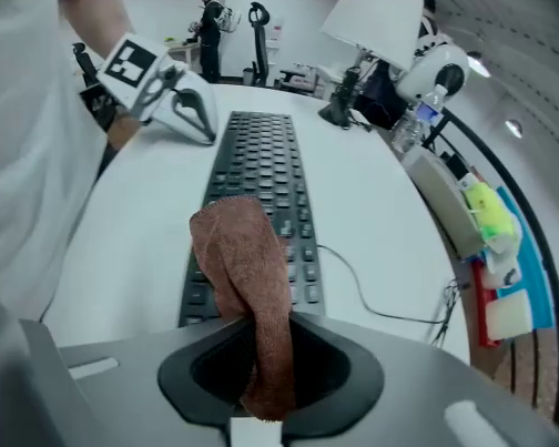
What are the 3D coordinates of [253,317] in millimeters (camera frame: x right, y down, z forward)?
(-16, 58, 93)

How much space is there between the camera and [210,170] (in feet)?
0.72

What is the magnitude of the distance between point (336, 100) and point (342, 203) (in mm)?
317

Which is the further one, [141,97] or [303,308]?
[141,97]

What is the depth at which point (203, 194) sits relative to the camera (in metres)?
0.20

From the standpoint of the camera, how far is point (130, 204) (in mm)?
167

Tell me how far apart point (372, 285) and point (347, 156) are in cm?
24.8

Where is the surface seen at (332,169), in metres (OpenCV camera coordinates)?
(0.090, -0.093, 0.275)

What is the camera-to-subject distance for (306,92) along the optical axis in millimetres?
1061

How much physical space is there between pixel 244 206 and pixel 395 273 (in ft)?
0.67

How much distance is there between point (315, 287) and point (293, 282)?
20 mm

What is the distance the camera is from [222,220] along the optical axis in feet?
0.40

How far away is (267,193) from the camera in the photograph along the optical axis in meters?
0.19

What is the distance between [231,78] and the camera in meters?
2.76

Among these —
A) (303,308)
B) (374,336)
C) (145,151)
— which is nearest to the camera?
(374,336)

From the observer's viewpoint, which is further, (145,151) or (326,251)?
(145,151)

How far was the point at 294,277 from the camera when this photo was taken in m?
0.14

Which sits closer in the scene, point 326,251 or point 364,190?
point 326,251

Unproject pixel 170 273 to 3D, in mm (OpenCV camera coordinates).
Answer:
(-105, 48, 139)

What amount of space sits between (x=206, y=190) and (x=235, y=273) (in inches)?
4.56

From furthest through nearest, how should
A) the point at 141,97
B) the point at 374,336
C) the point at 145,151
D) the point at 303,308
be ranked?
the point at 145,151 → the point at 141,97 → the point at 303,308 → the point at 374,336

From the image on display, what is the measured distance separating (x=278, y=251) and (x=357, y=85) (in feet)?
1.55

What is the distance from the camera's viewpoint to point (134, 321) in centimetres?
10.7
